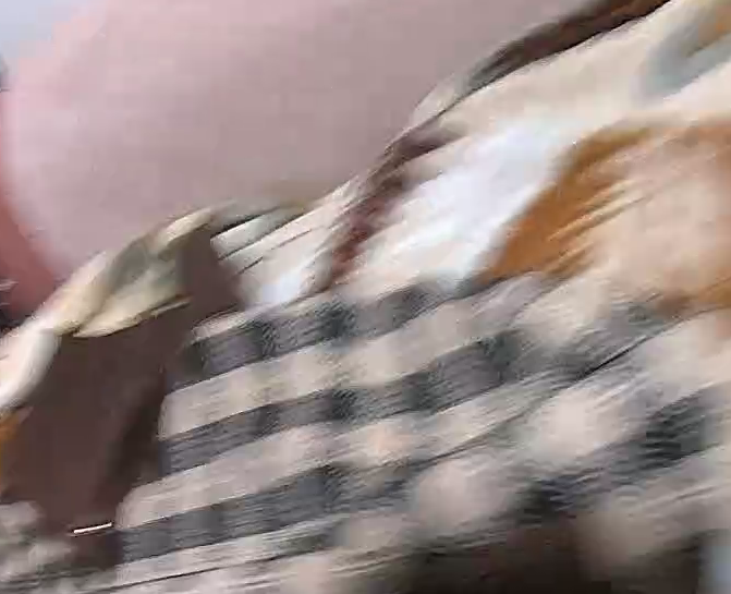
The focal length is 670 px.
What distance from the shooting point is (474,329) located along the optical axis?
18.1 cm

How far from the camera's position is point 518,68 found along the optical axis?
32.9cm

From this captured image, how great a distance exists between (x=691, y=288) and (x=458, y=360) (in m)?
0.07

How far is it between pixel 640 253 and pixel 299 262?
0.17 metres

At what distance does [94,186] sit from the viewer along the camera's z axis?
41.7 centimetres

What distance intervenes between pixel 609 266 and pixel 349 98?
21.6cm

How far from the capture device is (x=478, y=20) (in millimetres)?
339

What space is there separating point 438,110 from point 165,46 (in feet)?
0.56

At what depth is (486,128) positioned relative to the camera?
1.035 ft

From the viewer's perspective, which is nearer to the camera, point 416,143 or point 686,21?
point 686,21

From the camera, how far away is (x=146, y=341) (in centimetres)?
32.3

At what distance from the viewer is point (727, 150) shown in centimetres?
20.4

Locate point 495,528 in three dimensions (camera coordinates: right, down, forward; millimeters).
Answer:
(28, 50, 138)

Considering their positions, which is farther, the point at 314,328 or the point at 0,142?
the point at 0,142

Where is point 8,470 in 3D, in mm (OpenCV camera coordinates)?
(-185, 72, 300)

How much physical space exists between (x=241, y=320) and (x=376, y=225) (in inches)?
3.79

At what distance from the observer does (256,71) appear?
37.3cm

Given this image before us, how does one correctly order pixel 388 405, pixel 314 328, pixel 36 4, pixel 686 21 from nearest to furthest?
1. pixel 388 405
2. pixel 314 328
3. pixel 686 21
4. pixel 36 4

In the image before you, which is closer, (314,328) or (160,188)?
(314,328)

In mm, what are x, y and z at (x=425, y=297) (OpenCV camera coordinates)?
(18, 0, 201)

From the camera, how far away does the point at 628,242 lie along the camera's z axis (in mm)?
205

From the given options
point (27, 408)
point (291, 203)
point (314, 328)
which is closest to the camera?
point (314, 328)

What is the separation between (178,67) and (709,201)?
30.9 centimetres
